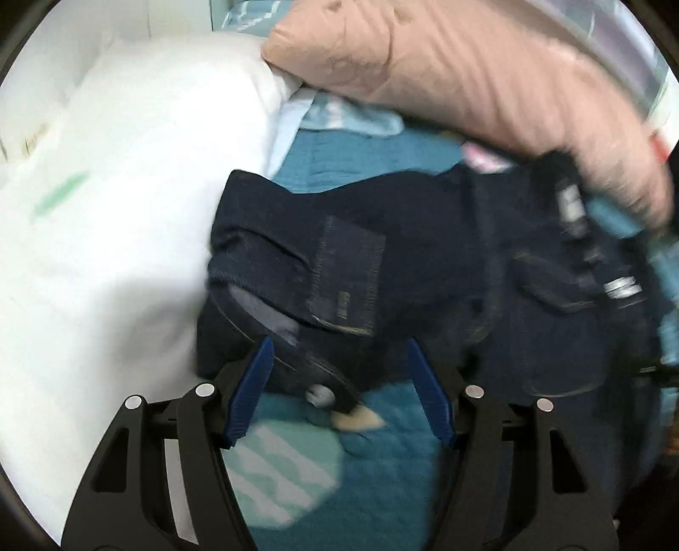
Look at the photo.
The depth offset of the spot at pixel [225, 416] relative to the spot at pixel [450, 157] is -223 mm.
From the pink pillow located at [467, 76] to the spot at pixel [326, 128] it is 181 mm.
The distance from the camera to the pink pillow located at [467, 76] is 198 mm.
